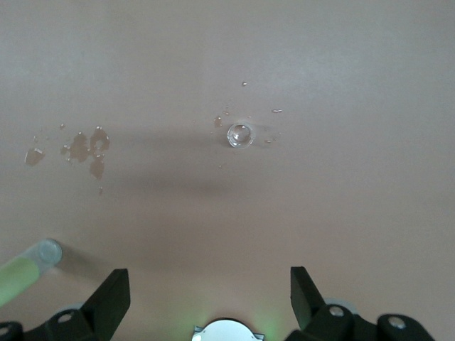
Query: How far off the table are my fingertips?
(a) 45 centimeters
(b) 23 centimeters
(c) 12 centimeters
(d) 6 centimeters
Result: a
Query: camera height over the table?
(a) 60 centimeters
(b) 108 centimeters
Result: a
